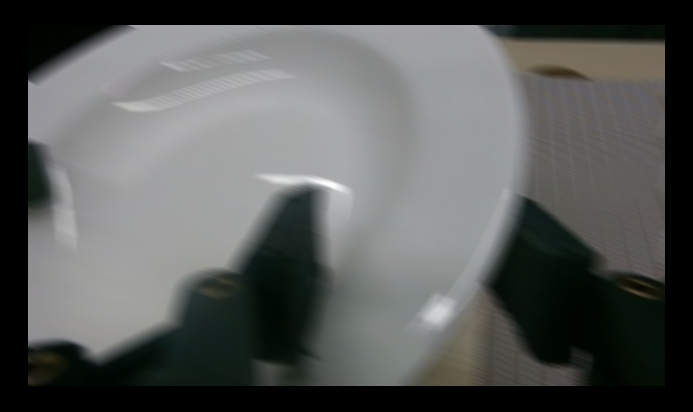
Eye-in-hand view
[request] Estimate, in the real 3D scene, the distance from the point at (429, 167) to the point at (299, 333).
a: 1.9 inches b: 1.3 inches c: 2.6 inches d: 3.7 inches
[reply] a
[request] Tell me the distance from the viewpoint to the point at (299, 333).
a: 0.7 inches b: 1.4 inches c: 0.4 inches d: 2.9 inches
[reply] d
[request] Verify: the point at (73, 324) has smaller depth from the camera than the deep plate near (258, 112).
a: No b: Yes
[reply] b
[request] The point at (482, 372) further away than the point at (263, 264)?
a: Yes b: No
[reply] a
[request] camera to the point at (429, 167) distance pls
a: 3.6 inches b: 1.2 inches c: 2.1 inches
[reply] a
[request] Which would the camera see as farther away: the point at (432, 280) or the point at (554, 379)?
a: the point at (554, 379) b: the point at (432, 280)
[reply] a
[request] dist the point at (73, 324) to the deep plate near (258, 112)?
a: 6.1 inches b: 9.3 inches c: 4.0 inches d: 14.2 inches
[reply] c
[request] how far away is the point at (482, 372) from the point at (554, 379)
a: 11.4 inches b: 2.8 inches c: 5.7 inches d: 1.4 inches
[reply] d
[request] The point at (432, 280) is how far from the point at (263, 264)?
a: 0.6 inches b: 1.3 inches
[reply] b
